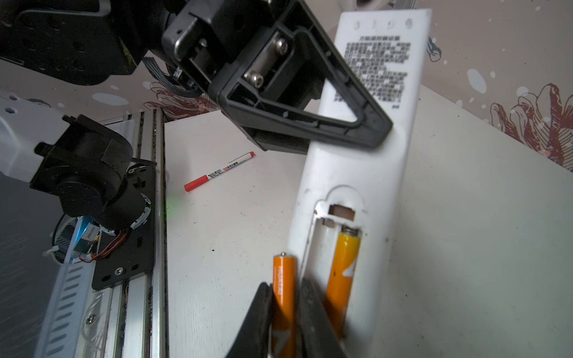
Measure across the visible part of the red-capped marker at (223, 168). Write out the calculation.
Real size ≈ 14.2 cm
Edges: (185, 189), (253, 152)
Size in the image = sqrt((253 - 185)^2 + (189 - 152)^2) = 77 px
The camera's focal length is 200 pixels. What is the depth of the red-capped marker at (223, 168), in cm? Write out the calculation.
Depth = focal length * real size / size in the image = 200 * 14.2 / 77 = 36.9 cm
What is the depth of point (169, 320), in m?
0.243
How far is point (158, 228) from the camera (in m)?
0.317
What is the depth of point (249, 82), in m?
0.103
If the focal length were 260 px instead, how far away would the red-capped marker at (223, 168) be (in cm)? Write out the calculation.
Depth = focal length * real size / size in the image = 260 * 14.2 / 77 = 47.9 cm
